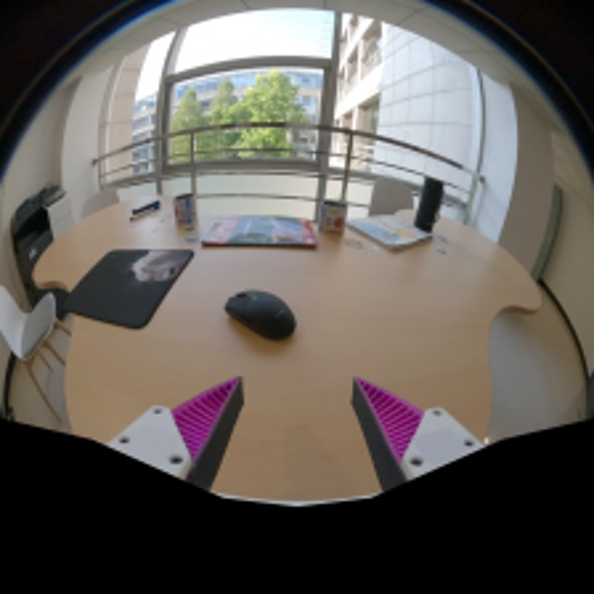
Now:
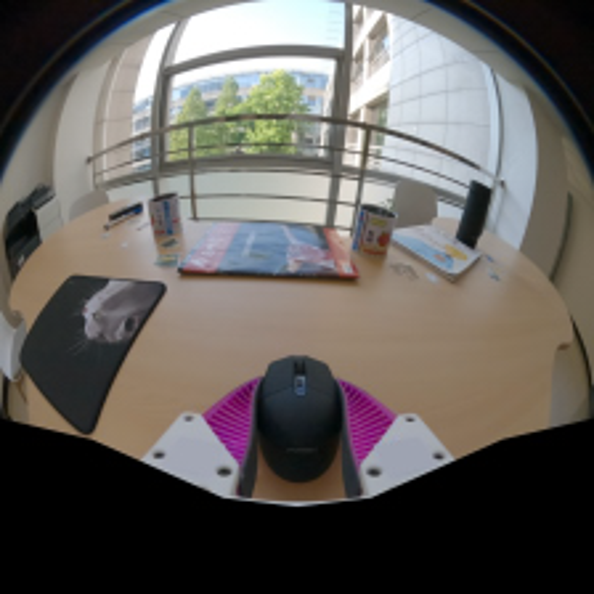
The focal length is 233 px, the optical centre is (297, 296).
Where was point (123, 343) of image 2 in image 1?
[169, 280]
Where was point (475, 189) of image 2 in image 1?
[428, 183]
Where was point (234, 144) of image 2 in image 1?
[231, 149]
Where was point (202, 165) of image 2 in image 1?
[202, 168]
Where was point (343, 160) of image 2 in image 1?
[329, 162]
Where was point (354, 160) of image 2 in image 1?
[338, 162]
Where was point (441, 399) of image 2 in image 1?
[362, 307]
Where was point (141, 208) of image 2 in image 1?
[159, 204]
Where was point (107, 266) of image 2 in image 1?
[142, 244]
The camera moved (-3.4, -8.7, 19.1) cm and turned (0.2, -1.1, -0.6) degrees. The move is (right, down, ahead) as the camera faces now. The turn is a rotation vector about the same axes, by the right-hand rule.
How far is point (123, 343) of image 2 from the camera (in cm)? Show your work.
Same point in image 1: (169, 280)
Lens distortion: too large to triangulate
Depth ~ 21.1 cm
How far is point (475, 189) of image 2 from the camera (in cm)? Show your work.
Same point in image 1: (428, 183)
Lens distortion: too large to triangulate
Depth ~ 47.0 cm
